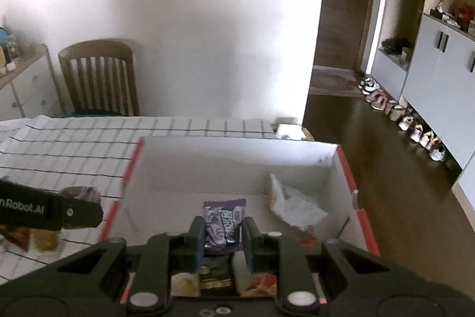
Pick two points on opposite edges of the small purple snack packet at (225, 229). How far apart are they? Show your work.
True size ≈ 2.7 cm
Edge pixels: (224, 201), (227, 253)
Apparent size = √((227 − 224)² + (253 − 201)²) = 52 px
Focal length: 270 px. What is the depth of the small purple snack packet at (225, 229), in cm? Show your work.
Depth = focal length × true size ÷ apparent size = 270 × 2.7 ÷ 52 = 14.0 cm
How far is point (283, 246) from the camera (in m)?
0.088
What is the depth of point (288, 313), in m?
0.052
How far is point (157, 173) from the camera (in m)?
0.394
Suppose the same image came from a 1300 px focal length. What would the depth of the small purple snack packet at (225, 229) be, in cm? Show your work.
Depth = focal length × true size ÷ apparent size = 1300 × 2.7 ÷ 52 = 67.5 cm
